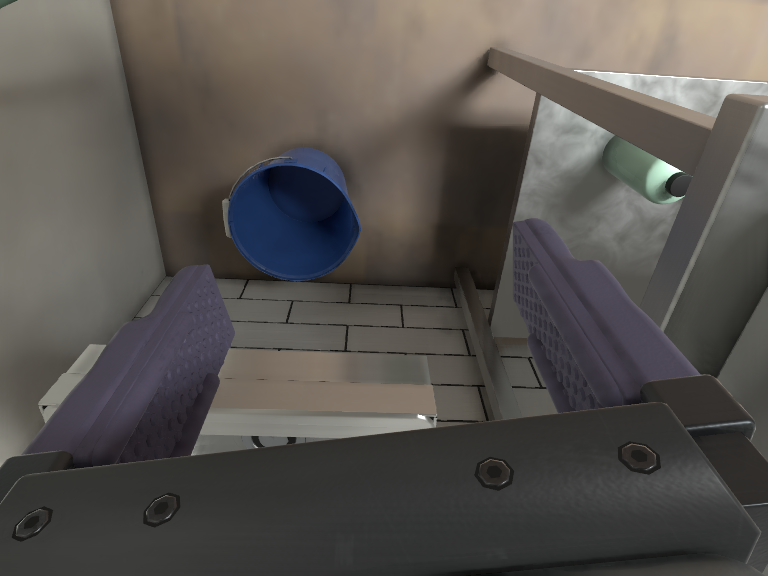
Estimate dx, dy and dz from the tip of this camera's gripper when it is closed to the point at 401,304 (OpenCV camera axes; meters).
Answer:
(0.055, 0.049, 1.171)

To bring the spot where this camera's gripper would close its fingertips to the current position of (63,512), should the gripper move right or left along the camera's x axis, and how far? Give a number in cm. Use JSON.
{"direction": "left", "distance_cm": 3.7}

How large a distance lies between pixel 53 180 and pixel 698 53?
1.415 meters

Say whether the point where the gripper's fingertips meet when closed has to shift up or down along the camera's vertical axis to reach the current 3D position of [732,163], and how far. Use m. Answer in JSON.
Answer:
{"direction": "up", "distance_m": 0.084}

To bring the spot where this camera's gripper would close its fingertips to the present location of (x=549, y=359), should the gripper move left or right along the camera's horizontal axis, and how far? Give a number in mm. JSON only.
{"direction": "right", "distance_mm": 49}

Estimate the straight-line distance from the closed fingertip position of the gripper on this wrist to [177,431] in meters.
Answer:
0.070

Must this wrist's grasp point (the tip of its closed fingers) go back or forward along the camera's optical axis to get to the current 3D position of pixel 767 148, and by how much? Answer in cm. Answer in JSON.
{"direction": "forward", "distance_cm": 16.5}

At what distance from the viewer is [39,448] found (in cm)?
8.8

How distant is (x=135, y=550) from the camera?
0.187ft

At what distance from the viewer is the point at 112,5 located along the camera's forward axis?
1.033 metres

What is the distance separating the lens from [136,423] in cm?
9.6

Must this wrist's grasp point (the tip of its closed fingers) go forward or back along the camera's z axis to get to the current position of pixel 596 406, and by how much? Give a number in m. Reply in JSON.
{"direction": "back", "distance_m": 0.062}

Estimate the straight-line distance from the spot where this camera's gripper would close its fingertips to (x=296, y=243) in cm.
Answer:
108.8

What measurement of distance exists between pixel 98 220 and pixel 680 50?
1379mm

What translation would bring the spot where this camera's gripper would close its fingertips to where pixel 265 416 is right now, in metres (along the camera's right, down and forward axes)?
(-0.114, 0.133, 0.323)

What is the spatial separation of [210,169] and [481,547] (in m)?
1.306

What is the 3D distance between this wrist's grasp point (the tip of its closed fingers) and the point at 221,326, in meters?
0.048

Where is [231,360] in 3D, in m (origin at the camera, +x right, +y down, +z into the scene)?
(-0.175, 0.083, 0.540)

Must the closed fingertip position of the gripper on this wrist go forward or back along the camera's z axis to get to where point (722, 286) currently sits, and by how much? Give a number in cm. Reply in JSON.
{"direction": "forward", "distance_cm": 22.2}

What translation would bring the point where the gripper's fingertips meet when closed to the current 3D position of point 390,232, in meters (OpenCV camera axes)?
(0.024, -0.154, 1.174)
